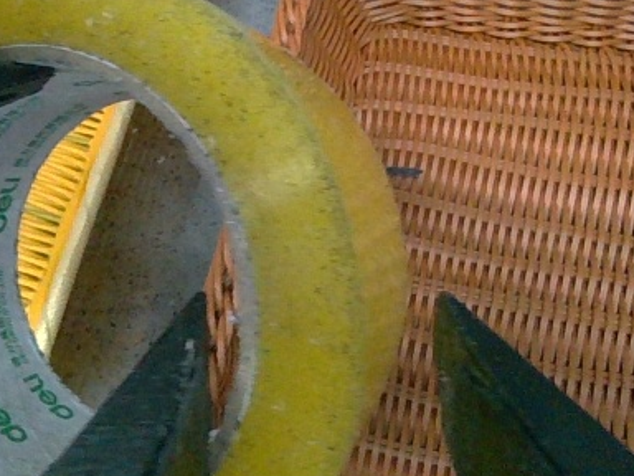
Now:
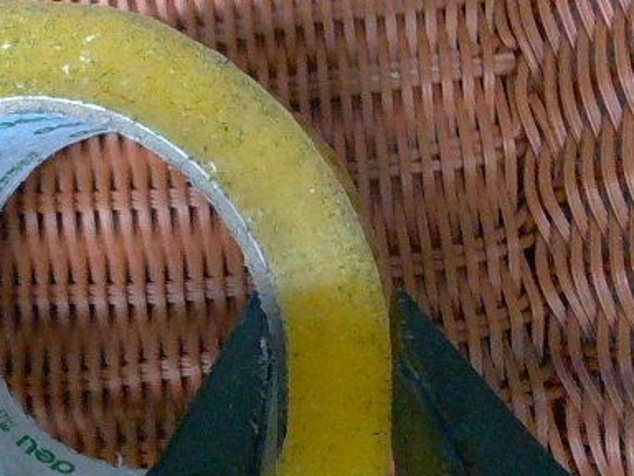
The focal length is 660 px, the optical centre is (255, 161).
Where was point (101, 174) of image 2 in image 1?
hidden
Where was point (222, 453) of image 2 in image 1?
on the gripper
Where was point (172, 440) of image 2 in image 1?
on the gripper
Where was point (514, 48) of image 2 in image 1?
out of view
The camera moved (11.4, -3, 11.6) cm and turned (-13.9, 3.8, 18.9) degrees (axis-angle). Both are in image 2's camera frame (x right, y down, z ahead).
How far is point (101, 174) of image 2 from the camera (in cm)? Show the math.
Match in image 1: hidden, so can't triangulate
Depth by eye ≈ 17.2 cm
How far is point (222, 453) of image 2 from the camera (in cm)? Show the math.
Match in image 1: it moves with the camera, so can't triangulate
Depth by eye ≈ 6.7 cm
